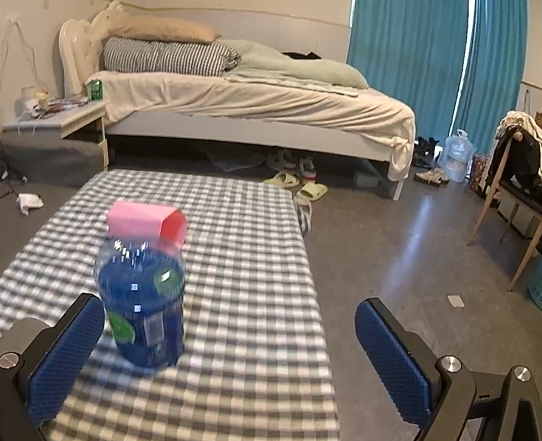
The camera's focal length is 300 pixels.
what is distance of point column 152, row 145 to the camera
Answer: 1.95 m.
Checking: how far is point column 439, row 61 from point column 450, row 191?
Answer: 1.70 m.
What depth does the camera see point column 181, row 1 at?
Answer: 2.33 m.
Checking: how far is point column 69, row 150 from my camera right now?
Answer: 0.82 m.
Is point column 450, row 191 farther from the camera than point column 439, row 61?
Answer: No.
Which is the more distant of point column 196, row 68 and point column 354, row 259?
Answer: Point column 196, row 68.
